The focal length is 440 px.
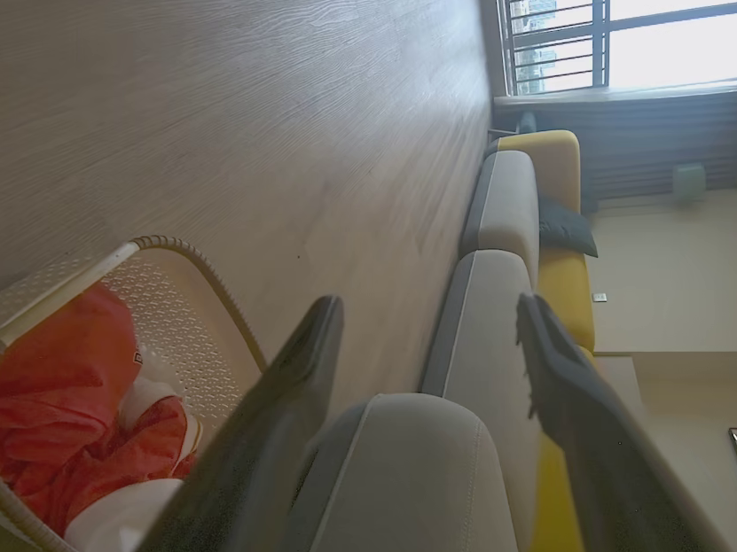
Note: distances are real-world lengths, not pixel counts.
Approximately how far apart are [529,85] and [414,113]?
2446 millimetres

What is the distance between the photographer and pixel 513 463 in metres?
1.14

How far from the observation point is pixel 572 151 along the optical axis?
2.63 meters

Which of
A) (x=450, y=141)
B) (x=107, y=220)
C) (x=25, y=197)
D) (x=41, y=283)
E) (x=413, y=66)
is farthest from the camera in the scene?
(x=450, y=141)

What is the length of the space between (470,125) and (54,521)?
2.52 meters

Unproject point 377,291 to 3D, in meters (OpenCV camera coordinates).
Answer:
(0.023, 0.042, 1.207)

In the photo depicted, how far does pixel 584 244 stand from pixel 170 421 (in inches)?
102.84

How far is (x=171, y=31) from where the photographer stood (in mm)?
614

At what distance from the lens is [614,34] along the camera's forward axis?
300.9cm

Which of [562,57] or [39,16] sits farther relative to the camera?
[562,57]

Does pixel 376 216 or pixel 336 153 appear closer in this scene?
pixel 336 153

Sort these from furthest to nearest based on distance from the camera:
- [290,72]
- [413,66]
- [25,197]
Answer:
[413,66] > [290,72] > [25,197]

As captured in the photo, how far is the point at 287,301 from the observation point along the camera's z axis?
32.93 inches

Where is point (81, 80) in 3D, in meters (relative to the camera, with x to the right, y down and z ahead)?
(-0.311, -0.214, 0.508)

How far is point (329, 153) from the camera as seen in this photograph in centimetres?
99.2

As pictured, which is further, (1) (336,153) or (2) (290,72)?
(1) (336,153)

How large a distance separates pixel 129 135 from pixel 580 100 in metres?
3.41

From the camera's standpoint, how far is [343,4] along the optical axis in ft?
3.51

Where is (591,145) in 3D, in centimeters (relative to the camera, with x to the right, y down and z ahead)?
(178.5, -105.7, 324.3)

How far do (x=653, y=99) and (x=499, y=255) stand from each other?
7.338ft

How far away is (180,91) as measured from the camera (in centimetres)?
62.9

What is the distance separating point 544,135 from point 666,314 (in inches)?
54.87

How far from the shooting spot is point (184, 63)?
0.64 meters
